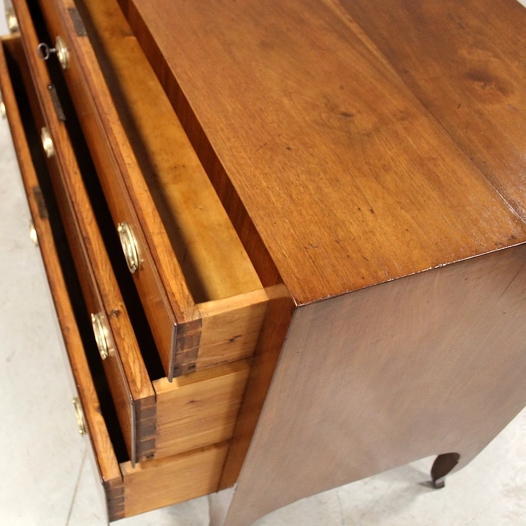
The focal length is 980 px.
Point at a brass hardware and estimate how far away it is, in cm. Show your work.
Position in the image: (129, 246)
Edge pixels: (122, 221), (134, 271)
Size in pixels = √((134 - 122)² + (271 - 221)²) = 51 px
Real size ≈ 6.5 cm
Depth = focal length × real size / size in pixels = 980 × 6.5 / 51 = 124.9 cm
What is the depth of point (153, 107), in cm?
141.8
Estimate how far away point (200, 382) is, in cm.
119.0
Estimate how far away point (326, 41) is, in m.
1.329
